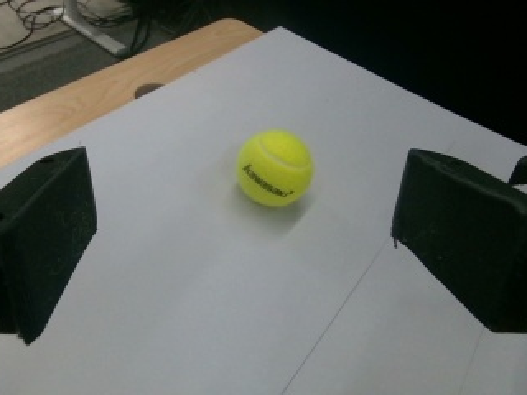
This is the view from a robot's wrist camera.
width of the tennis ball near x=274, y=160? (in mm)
Around 63 mm
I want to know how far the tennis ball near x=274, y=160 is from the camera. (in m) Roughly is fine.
Around 0.28 m
